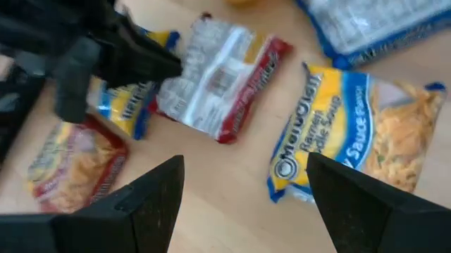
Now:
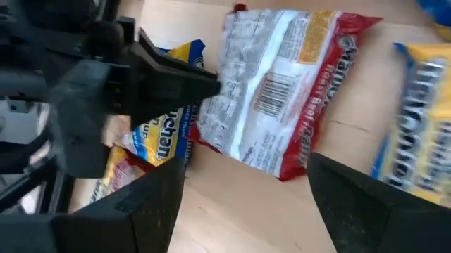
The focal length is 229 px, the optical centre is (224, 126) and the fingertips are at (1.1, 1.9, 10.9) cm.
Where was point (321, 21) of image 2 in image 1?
[260, 38]
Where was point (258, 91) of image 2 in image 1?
[211, 77]
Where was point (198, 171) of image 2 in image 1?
[150, 138]
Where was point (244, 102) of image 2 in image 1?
[200, 84]
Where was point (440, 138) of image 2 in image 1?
[315, 120]
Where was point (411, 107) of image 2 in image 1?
[304, 100]
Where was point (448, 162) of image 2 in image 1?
[316, 134]
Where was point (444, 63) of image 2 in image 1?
[322, 76]
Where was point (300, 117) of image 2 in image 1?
[237, 99]
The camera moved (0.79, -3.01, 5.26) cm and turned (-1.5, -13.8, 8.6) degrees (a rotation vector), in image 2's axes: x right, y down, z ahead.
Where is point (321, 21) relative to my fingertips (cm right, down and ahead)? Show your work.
Same point in image 1: (260, 38)
Lens distortion: small, but the shift is too small to rely on once the turn is undone
Depth by eye ~ 13.5 cm
Right of the camera = (x - centre x) * depth / focal length = (321 - 224) * 13.5 / 229 = 5.7 cm
Down from the camera = (y - centre y) * depth / focal length = (21 - 126) * 13.5 / 229 = -6.2 cm
From the fingertips = (right, down, depth) - fingertips = (5.7, -6.2, 13.5) - (1.1, 1.9, 10.9) = (4.6, -8.1, 2.6) cm
Would the fingertips close on that exact spot? no
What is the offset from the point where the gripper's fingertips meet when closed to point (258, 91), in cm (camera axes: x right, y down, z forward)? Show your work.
Same point in image 1: (211, 77)
Lens distortion: small
Corrected for the turn = (211, 77) rotated by (1.5, 13.8, -8.6) degrees = (259, 68)
Disparity in y = 68 - 91 = -23 px
Pixels from centre = 68 - 126 = -58 px
Depth = (focal length * move down - pixels from centre * move ahead) / disparity = (229 * (-3.01) - (-58) * 5.26) / (-23) = (-689.29 - (-305.08)) / (-23) = -384.21 / (-23) = 16.7 cm
Right of the camera = (x - centre x) * depth / focal length = (258 - 224) * 16.7 / 229 = 2.5 cm
Down from the camera = (y - centre y) * depth / focal length = (91 - 126) * 16.7 / 229 = -2.6 cm
From the fingertips = (right, down, depth) - fingertips = (2.5, -2.6, 16.7) - (1.1, 1.9, 10.9) = (1.4, -4.5, 5.8) cm
Would the fingertips close on that exact spot? no
